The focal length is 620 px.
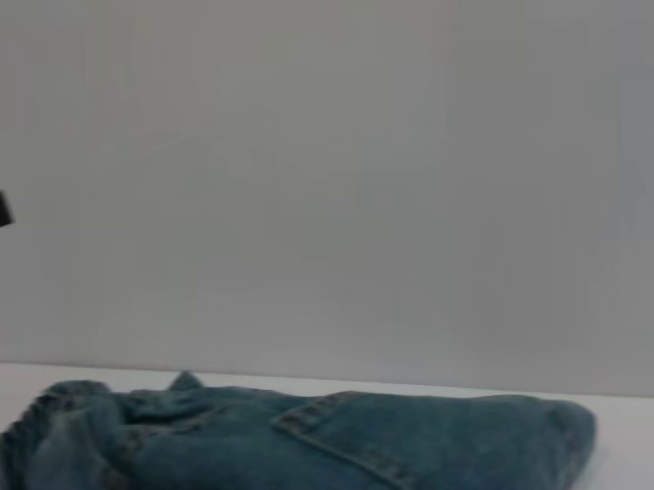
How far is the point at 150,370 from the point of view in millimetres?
599

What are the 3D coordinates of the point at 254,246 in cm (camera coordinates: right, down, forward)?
(-6.5, 0.0, 50.7)

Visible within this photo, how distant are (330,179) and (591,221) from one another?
6.99 inches

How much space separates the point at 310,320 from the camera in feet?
1.615

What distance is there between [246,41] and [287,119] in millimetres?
65

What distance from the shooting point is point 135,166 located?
1.793 feet

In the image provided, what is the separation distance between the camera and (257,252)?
0.507 m

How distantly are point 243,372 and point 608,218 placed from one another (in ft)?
1.072

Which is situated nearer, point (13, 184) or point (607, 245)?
point (607, 245)

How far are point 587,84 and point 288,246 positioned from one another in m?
0.242

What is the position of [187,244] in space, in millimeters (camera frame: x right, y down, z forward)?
(-129, -2, 546)

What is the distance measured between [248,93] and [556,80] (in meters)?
0.225

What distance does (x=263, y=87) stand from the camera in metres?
0.463

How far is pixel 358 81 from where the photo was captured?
0.419 m

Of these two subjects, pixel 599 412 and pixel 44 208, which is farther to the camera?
pixel 44 208

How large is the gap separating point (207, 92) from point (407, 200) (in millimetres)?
188

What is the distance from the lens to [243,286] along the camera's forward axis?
1.713ft

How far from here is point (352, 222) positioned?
44.7 cm

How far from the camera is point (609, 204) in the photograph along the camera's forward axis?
357mm

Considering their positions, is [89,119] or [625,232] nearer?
[625,232]

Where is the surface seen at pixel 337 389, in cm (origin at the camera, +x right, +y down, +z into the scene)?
(0.3, 11.1, 48.0)
